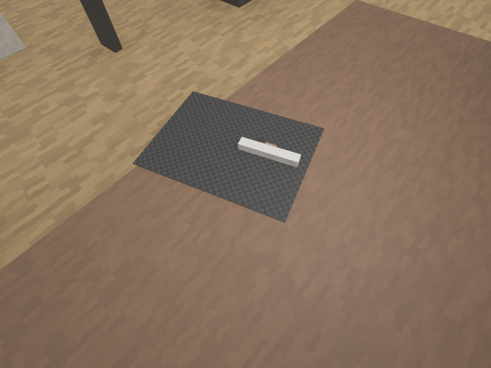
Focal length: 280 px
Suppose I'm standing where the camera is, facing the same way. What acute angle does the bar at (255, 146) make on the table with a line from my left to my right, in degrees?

24°

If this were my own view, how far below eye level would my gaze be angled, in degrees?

57°

